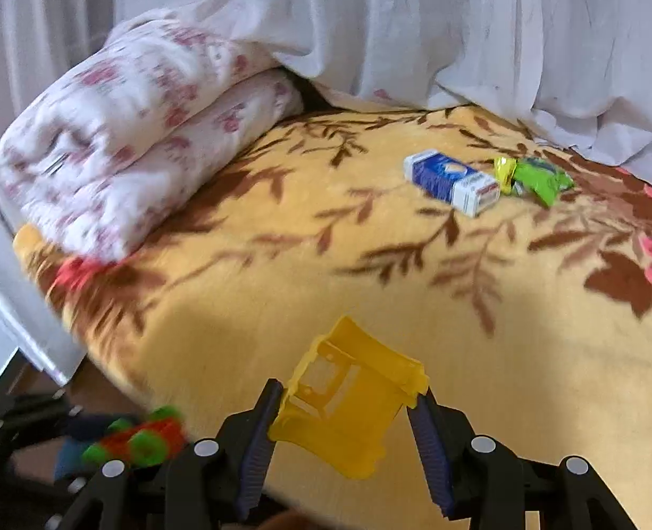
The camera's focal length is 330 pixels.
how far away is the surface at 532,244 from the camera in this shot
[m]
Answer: roughly 0.299m
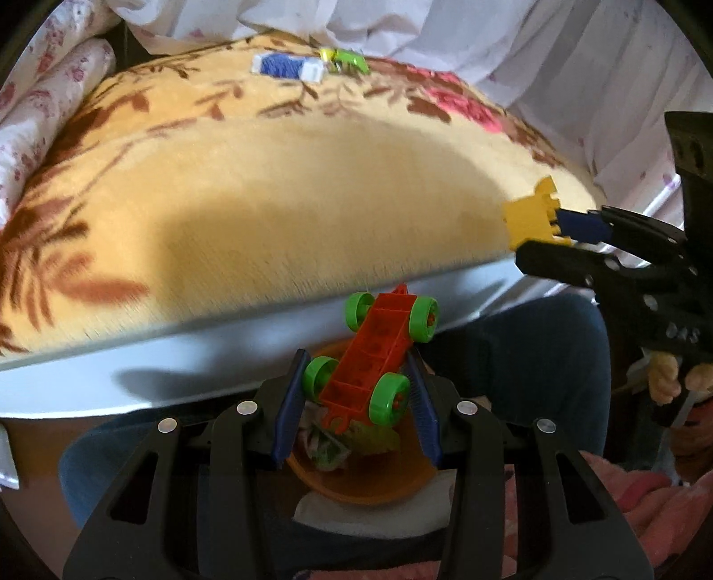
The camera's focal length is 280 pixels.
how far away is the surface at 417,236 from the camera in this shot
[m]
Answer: roughly 0.193m
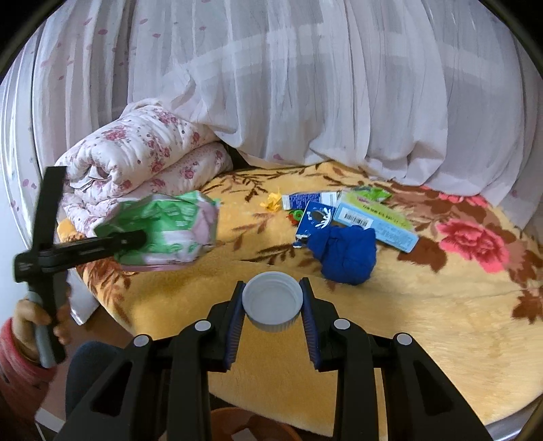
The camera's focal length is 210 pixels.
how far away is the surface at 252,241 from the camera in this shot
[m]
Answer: roughly 0.379m
